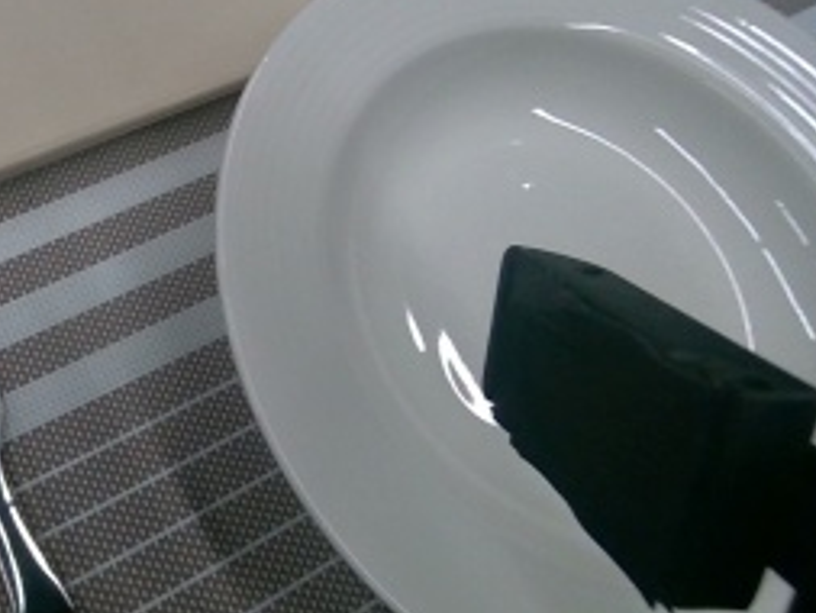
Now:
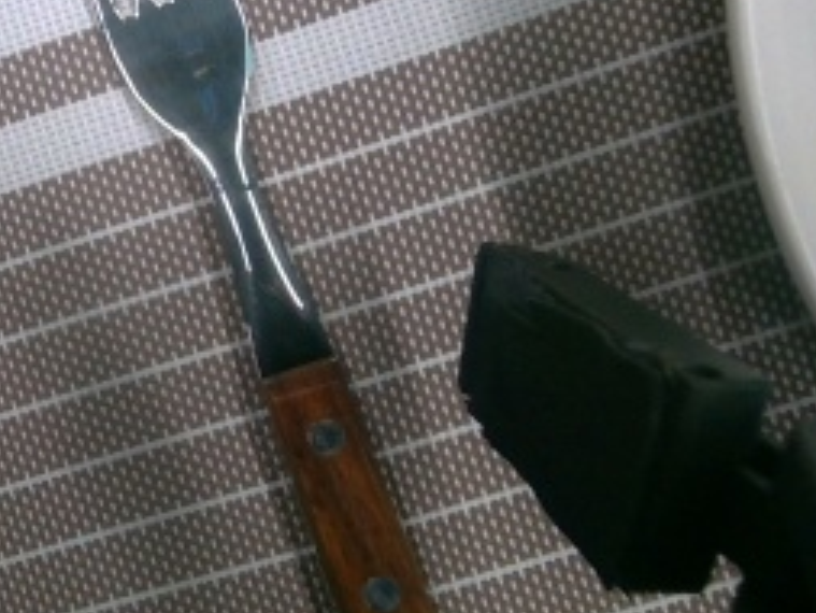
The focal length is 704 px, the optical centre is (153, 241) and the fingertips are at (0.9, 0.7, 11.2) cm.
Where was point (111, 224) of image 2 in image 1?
out of view
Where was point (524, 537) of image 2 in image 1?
out of view
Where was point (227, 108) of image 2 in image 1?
out of view
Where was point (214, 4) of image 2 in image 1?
out of view
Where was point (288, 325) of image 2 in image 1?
[44, 590]
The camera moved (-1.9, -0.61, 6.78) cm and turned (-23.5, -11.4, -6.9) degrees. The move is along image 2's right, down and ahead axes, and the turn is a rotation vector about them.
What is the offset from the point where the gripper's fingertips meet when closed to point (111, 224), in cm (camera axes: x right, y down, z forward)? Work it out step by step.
In image 1: out of view, so can't triangulate
Depth ≈ 12.4 cm
Right of the camera = (x − centre x) × depth / focal length = (111 − 153) × 12.4 / 704 = -0.7 cm
Down from the camera = (y − centre y) × depth / focal length = (224 − 241) × 12.4 / 704 = -0.3 cm
Offset = (right, down, depth) − fingertips = (-0.7, -0.3, 12.4) − (0.9, 0.7, 11.2) = (-1.6, -1.0, 1.2) cm
Between the fingers? maybe
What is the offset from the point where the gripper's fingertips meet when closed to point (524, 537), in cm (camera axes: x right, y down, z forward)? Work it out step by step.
In image 1: out of view, so can't triangulate
Depth ≈ 12.2 cm
Right of the camera = (x − centre x) × depth / focal length = (524 − 153) × 12.2 / 704 = 6.4 cm
Down from the camera = (y − centre y) × depth / focal length = (537 − 241) × 12.2 / 704 = 5.1 cm
Offset = (right, down, depth) − fingertips = (6.4, 5.1, 12.2) − (0.9, 0.7, 11.2) = (5.5, 4.4, 1.0) cm
Between the fingers? no
